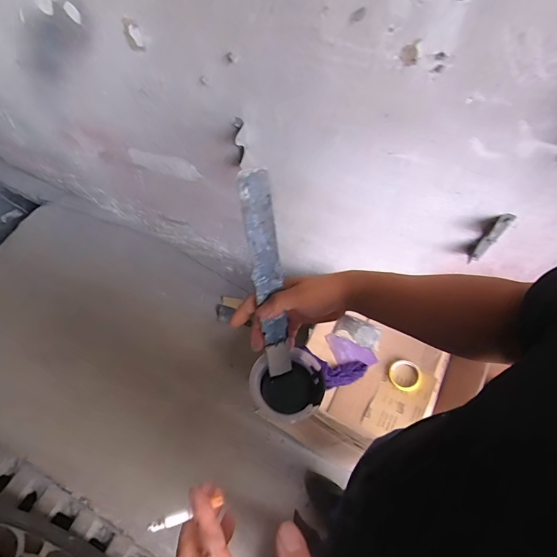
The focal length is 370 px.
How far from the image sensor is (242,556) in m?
1.114

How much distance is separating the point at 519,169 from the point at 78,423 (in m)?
1.501

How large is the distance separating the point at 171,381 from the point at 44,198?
1.301 meters

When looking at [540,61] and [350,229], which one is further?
[350,229]

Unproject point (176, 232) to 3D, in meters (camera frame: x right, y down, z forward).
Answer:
(-0.465, -0.211, 1.686)

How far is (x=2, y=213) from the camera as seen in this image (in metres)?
2.166

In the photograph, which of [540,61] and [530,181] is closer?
[540,61]

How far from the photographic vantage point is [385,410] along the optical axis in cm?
107.4

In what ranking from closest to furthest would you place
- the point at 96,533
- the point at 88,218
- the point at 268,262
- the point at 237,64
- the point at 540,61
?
the point at 268,262 → the point at 540,61 → the point at 237,64 → the point at 96,533 → the point at 88,218

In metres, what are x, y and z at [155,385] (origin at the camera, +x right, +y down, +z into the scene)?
(-0.473, 0.414, 1.422)

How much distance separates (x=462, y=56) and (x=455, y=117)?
0.110m

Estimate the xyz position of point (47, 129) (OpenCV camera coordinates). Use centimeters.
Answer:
(-93.5, -60.4, 149.8)

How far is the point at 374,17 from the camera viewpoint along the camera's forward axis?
64.9 cm

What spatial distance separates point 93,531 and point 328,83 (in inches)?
59.12

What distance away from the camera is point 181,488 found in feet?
3.894

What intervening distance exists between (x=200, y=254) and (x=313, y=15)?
1182mm

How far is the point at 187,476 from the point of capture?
1.211m

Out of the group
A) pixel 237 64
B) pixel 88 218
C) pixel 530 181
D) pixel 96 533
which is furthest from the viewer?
pixel 88 218

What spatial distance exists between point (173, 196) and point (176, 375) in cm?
71.1

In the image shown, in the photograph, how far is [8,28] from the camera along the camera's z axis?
3.717ft

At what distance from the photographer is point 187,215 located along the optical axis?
1.514 meters

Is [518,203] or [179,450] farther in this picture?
[179,450]

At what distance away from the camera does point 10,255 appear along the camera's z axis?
6.150 ft
